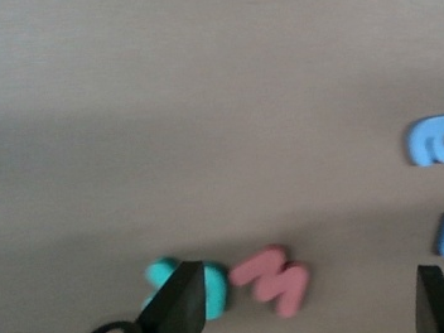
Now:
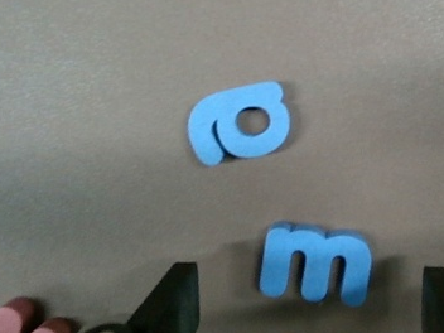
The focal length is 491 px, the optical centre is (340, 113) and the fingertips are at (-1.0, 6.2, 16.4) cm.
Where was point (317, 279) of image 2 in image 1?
out of view
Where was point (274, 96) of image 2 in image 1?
out of view
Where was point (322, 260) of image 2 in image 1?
out of view
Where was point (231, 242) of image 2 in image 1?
[425, 219]
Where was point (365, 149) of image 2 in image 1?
out of view
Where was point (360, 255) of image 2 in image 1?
out of view
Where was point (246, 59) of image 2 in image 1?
out of view
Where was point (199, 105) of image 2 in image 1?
[420, 124]
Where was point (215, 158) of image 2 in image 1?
[425, 161]
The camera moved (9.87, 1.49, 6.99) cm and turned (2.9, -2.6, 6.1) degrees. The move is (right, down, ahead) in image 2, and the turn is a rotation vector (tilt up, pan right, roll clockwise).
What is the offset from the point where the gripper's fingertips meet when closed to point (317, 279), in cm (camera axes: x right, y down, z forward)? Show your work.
Match in image 1: out of view, so can't triangulate
Estimated depth ≈ 16.5 cm
Right of the camera = (x − centre x) × depth / focal length = (317 − 340) × 16.5 / 491 = -0.8 cm
Down from the camera = (y − centre y) × depth / focal length = (279 − 113) × 16.5 / 491 = 5.6 cm
Offset = (right, down, depth) − fingertips = (-0.8, 5.6, 16.5) − (-1.0, 6.2, 16.4) = (0.2, -0.6, 0.1) cm
Between the fingers? yes
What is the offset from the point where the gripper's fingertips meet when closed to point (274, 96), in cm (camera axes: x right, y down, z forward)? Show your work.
Match in image 1: out of view, so can't triangulate
Estimated depth ≈ 16.0 cm
Right of the camera = (x − centre x) × depth / focal length = (274 − 340) × 16.0 / 491 = -2.2 cm
Down from the camera = (y − centre y) × depth / focal length = (96 − 113) × 16.0 / 491 = -0.6 cm
Offset = (right, down, depth) − fingertips = (-2.2, -0.6, 16.0) − (-1.0, 6.2, 16.4) = (-1.2, -6.8, -0.4) cm
Between the fingers? no
